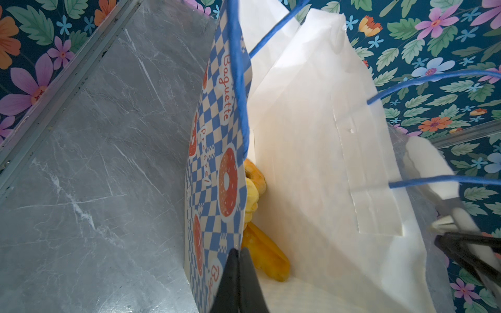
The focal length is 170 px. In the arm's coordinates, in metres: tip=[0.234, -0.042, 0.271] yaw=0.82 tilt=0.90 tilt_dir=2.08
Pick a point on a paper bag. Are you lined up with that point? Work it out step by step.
Paper bag: at (341, 224)
Where the gripper would land if lowered vertically: (188, 239)
Offset right in the picture ~ 0.131 m
Offset up in the picture ~ 0.018 m
Picture right, in the arm's axes = (cos(yaw), sin(yaw)) = (cos(0.82), sin(0.82)) = (0.682, 0.731)
Picture up, in the arm's axes = (-sin(yaw), cos(yaw)) = (-0.731, 0.682)
Move = offset right * picture right + offset up * picture up = 0.131 * (0.682, 0.731) + 0.018 * (-0.731, 0.682) = (0.076, 0.108) m
Goal = tip + move = (0.234, -0.042) + (0.076, 0.108) = (0.310, 0.066) m
Distance to move = sqrt(0.076**2 + 0.108**2) = 0.132 m
Lined up (within 0.02 m)? 0.132 >= 0.02, so no
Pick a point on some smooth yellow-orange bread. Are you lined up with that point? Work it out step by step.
Smooth yellow-orange bread: at (270, 260)
Where the gripper would land if lowered vertically: (188, 239)
Offset right in the picture ~ 0.102 m
Offset up in the picture ~ -0.023 m
Picture right, in the arm's axes = (cos(yaw), sin(yaw)) = (cos(0.82), sin(0.82)) = (0.682, 0.731)
Picture up, in the arm's axes = (-sin(yaw), cos(yaw)) = (-0.731, 0.682)
Move = offset right * picture right + offset up * picture up = 0.102 * (0.682, 0.731) + (-0.023) * (-0.731, 0.682) = (0.086, 0.059) m
Goal = tip + move = (0.234, -0.042) + (0.086, 0.059) = (0.320, 0.017) m
Distance to move = sqrt(0.086**2 + 0.059**2) = 0.104 m
Lined up (within 0.02 m)? 0.104 >= 0.02, so no
